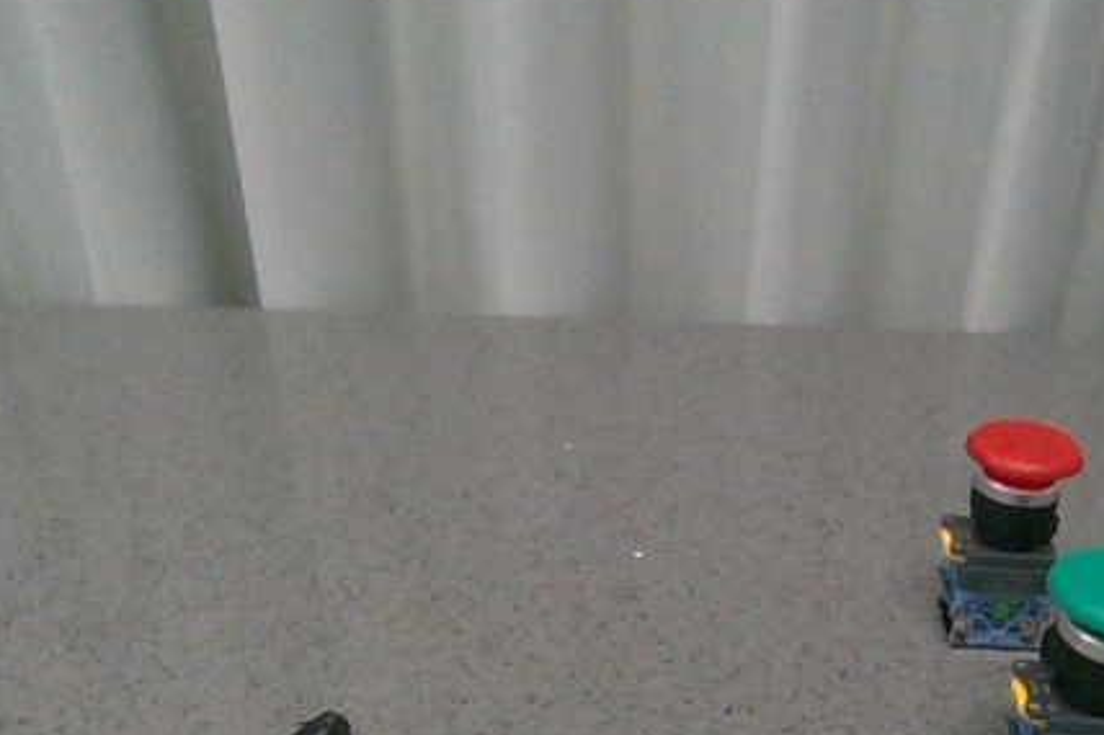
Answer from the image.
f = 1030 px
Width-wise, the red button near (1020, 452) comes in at 36 mm.
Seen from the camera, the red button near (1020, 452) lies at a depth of 336 mm.
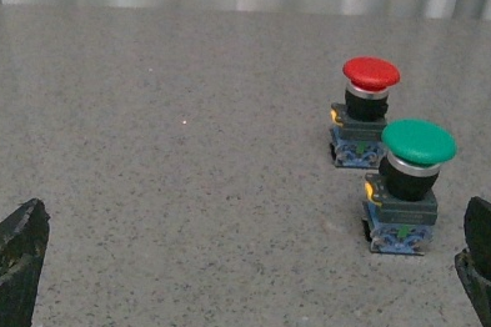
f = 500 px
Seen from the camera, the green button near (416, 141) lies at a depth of 264 mm.
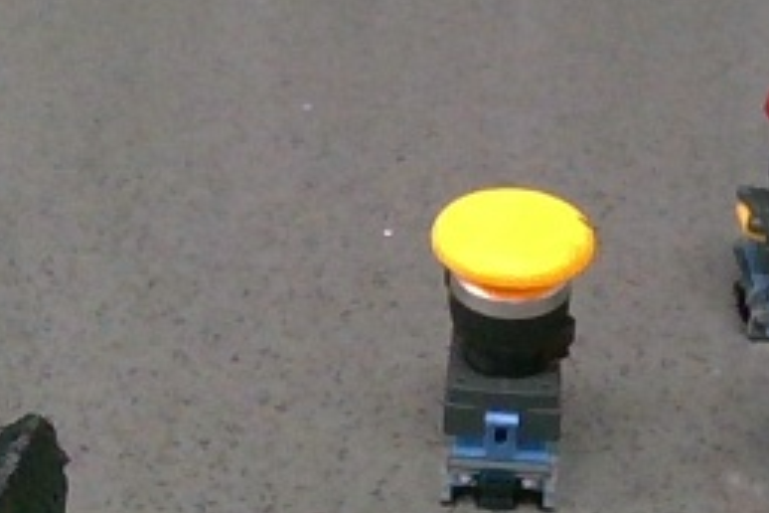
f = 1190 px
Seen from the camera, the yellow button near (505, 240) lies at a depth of 281 mm.
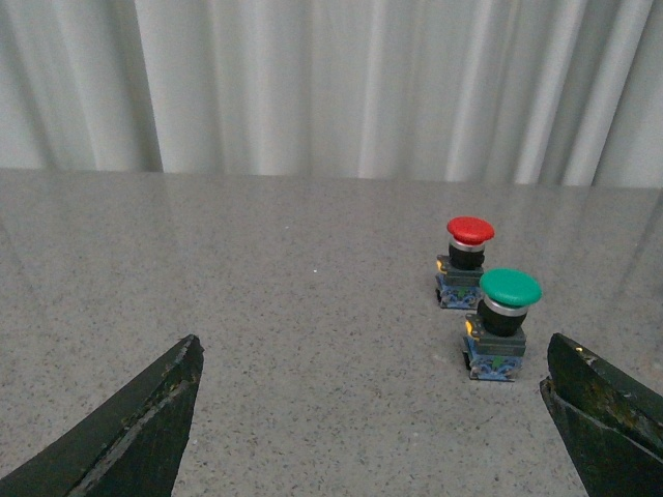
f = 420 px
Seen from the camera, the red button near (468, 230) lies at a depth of 335 mm.
